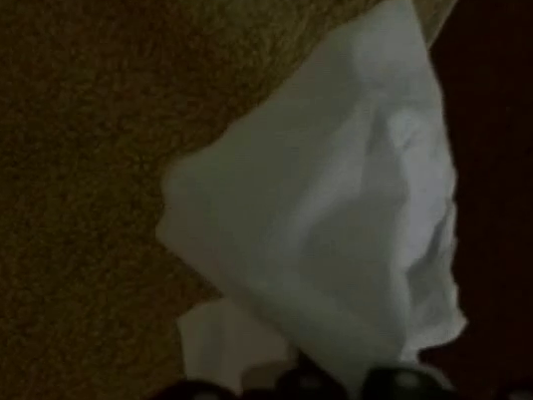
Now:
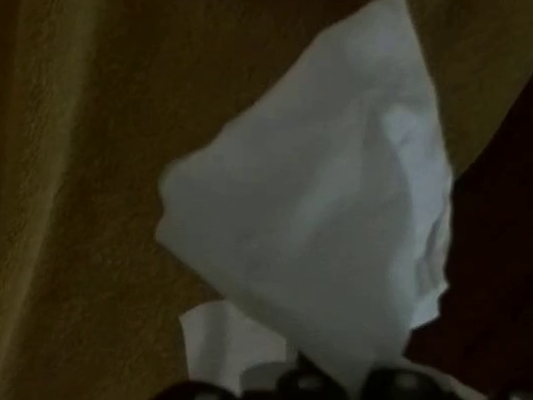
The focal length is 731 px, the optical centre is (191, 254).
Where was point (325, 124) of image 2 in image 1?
moved
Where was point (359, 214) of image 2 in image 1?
moved
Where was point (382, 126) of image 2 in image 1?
moved
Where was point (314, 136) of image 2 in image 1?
moved
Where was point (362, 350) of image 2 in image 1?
on the gripper
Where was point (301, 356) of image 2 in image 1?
on the gripper
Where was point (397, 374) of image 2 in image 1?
on the gripper
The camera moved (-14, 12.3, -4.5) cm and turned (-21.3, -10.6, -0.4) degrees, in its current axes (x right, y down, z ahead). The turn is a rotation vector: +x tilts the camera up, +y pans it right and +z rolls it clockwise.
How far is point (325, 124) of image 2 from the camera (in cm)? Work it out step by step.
In image 1: it moved, so can't triangulate
Estimated depth ~ 13.6 cm
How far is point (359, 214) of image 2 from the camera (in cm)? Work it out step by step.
In image 1: it moved, so can't triangulate
Estimated depth ~ 13.7 cm
